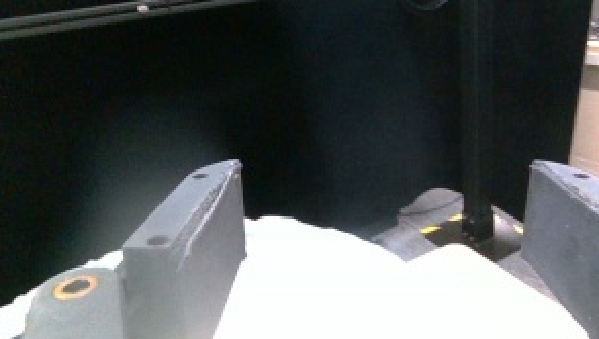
The distance from the camera to pixel (366, 76) exceeds that to pixel (187, 92) by 0.24 metres.
Pixel (501, 213) is at a depth of 1.69 metres.
Along the camera's viewing axis, pixel (101, 13) is 1.11 metres out.
Depth-wise, of pixel (483, 272) and pixel (25, 211), the nearer is pixel (483, 272).
Measured in 3D, the distance from pixel (366, 76) to pixel (187, 92) is 0.60 metres.
The range from the camera to pixel (456, 119) is 1.75 metres.
